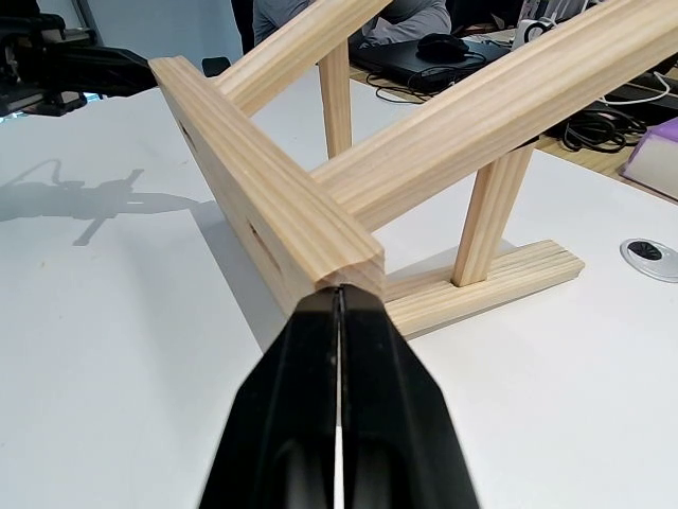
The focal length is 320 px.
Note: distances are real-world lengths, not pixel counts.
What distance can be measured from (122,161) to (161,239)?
183 mm

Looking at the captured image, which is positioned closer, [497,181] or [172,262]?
[497,181]

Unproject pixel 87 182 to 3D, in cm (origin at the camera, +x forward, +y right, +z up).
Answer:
(37.1, -29.0, 10.5)

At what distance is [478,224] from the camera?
0.198 metres

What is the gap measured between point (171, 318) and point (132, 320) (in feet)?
0.091

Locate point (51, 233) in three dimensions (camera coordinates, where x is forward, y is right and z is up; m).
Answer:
(0.308, -0.275, 0.039)

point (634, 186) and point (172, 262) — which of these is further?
point (634, 186)

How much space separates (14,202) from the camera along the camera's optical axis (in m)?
0.346

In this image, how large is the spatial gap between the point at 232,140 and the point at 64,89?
0.168 metres

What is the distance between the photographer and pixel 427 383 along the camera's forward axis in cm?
6.5

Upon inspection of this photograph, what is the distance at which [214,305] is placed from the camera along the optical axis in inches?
9.77

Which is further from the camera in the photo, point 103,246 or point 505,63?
point 103,246

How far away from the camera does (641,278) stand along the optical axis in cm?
27.1

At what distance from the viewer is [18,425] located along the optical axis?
18.6 cm

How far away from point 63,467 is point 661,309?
41.7cm

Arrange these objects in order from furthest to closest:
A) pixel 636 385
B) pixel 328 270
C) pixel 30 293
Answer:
pixel 30 293
pixel 636 385
pixel 328 270

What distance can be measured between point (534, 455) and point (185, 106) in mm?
271

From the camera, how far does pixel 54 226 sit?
0.315 meters

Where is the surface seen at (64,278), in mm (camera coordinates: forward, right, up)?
(268, -228, -4)

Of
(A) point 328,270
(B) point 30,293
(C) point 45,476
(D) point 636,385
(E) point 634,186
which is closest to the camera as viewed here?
(A) point 328,270

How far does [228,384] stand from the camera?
0.204 meters

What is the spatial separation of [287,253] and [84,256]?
0.272 meters

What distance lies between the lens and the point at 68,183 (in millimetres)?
370
